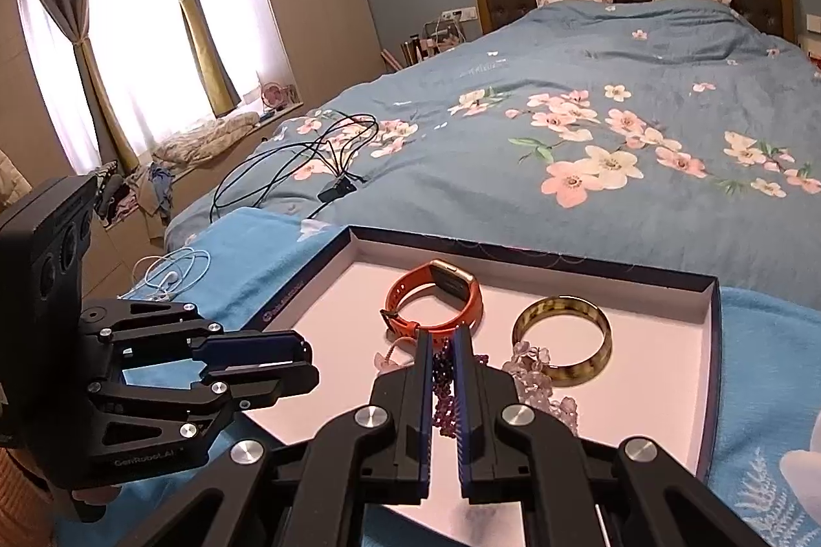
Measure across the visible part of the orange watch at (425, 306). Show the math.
Real size ≈ 6.7 cm
Opposite edges: (389, 328), (475, 278)
Size in the image = √((475 - 389)² + (328 - 278)²) = 99 px
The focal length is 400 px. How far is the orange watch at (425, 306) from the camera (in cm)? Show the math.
Depth = focal length × real size / size in the image = 400 × 6.7 / 99 = 27.1 cm
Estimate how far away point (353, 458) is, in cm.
6.6
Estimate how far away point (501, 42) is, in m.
1.470
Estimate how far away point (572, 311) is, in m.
0.252
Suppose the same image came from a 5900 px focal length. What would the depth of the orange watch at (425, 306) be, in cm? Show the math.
Depth = focal length × real size / size in the image = 5900 × 6.7 / 99 = 399.3 cm
